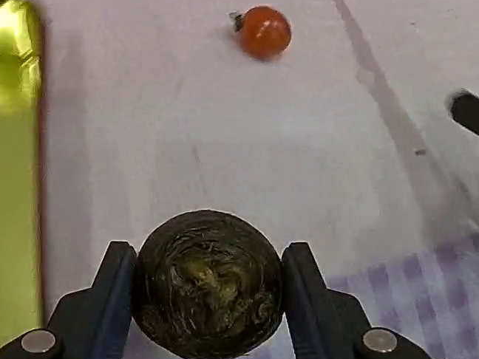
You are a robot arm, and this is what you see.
Prompt: For a time-of-flight sensor at the lens, would the red-orange fruit located at (263, 32) or the dark brown round fruit located at (210, 291) return its echo later? Answer the dark brown round fruit located at (210, 291) or the red-orange fruit located at (263, 32).
Response: the red-orange fruit

Prompt: If someone wrongly assumed the dark brown round fruit located at (210, 291) and the red-orange fruit located at (263, 32) were equally far from the camera, would they underestimate or overestimate how big the red-orange fruit located at (263, 32) is compared with the dark brown round fruit located at (210, 291)?
Response: underestimate

